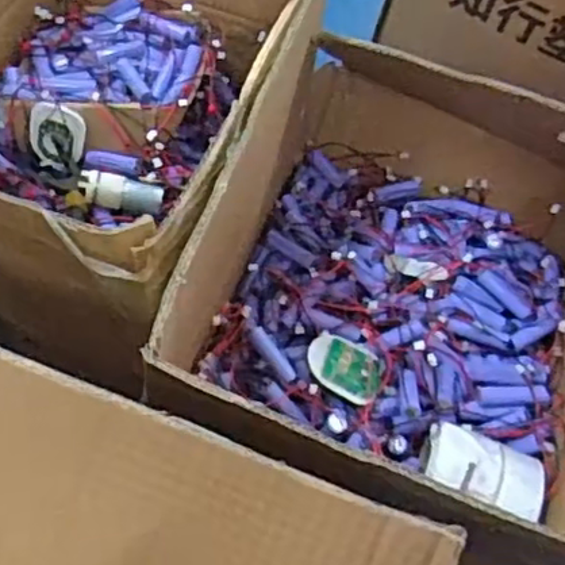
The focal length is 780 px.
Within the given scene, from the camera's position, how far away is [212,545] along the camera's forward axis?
13.52 inches

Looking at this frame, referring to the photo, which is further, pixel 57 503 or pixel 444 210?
pixel 444 210

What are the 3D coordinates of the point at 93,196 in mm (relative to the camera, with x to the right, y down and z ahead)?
(-148, -67, 595)

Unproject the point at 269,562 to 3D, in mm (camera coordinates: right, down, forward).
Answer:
(-6, 117, 343)

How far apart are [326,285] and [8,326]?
0.822ft

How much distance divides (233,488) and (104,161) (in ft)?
1.235

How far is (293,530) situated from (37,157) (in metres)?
0.444

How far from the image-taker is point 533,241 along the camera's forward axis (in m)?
0.708

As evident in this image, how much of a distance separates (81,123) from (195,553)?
398 mm

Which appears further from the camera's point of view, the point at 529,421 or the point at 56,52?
the point at 56,52

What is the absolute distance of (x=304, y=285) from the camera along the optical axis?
2.124 ft

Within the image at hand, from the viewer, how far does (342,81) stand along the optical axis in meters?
0.724

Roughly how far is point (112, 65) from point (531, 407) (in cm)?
45.1

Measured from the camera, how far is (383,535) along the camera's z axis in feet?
1.121

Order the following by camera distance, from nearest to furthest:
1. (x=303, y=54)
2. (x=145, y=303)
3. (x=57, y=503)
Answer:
(x=57, y=503), (x=145, y=303), (x=303, y=54)

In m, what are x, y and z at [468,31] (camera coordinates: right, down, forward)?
(0.177, -0.239, 0.729)

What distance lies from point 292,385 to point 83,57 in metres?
0.348

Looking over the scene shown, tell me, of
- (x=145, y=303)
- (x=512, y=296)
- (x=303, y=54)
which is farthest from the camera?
(x=512, y=296)

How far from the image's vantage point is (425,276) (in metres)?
0.667

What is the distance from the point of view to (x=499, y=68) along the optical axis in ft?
2.427

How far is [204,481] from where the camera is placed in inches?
13.27

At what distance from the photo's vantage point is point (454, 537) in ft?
1.130
